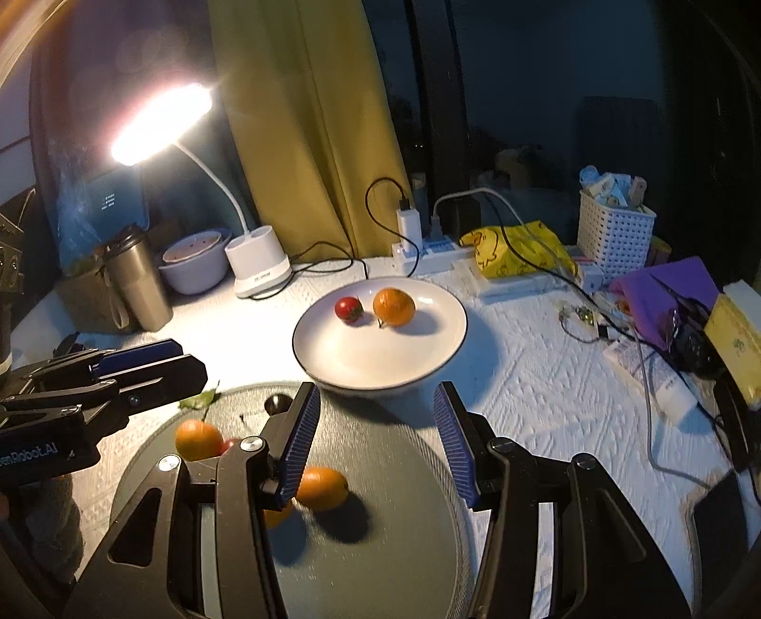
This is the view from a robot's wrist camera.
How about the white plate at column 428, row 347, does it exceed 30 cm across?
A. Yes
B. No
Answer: B. No
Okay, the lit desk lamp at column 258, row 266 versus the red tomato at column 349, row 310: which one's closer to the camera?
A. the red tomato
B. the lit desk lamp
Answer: A. the red tomato
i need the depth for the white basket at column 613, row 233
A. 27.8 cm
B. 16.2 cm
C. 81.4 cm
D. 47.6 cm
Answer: A. 27.8 cm
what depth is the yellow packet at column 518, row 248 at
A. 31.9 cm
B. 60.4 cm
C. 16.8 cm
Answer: A. 31.9 cm
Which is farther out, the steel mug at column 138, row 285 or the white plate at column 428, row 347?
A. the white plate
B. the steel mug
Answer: B. the steel mug
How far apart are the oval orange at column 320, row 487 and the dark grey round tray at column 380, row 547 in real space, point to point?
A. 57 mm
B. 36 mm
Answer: A. 57 mm
